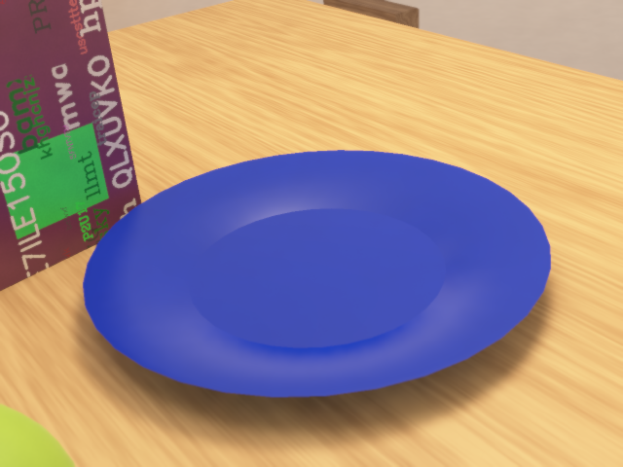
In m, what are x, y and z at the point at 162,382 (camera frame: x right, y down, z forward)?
(-0.055, 0.055, 0.307)

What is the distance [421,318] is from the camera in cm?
31.9

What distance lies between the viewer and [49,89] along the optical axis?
0.358 meters

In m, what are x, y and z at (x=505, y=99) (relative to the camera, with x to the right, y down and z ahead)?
(0.123, -0.084, 0.524)

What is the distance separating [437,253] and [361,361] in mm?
90

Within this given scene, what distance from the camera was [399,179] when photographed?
0.410 meters

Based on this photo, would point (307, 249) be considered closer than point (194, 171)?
Yes

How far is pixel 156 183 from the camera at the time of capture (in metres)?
0.456

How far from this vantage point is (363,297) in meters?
0.338

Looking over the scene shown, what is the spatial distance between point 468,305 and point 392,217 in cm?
8.8

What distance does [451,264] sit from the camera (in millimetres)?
353

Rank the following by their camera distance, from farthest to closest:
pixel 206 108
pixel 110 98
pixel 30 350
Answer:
pixel 206 108 > pixel 110 98 > pixel 30 350

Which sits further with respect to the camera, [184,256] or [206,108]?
[206,108]

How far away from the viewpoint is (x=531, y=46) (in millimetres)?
3001

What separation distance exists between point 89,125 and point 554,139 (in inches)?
9.98

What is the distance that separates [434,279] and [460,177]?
0.074m

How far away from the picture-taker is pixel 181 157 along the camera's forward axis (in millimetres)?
485
